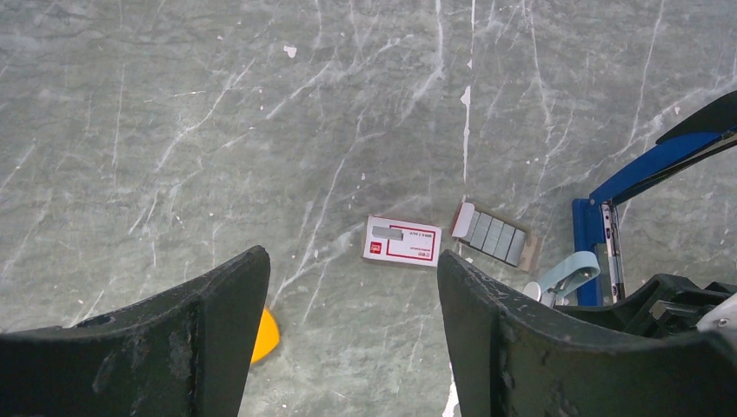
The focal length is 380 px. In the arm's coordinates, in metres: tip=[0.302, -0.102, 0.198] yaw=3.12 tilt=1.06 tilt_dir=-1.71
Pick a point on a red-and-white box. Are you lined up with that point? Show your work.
Red-and-white box: pixel (402, 242)
Where the gripper would land if it went straight down: (316, 262)
Error right in the picture ≈ 0.075 m
Error up in the picture ≈ 0.019 m
Picture right, in the arm's axes = (cos(yaw), sin(yaw)) = (cos(3.12), sin(3.12)) = (-1.000, 0.022)
Picture up, in the arm's axes = (-sin(yaw), cos(yaw)) = (-0.022, -1.000)
Move = error right · picture right + error up · picture up = 0.075 · (-1.000, 0.022) + 0.019 · (-0.022, -1.000) = (-0.075, -0.017) m
Target = tip + move = (0.302, -0.102) + (-0.075, -0.017) = (0.227, -0.119) m
Length of the move = √((-0.075)² + (-0.017)²) = 0.077 m
Lined up (within 0.02 m)? 0.077 ≥ 0.02, so no
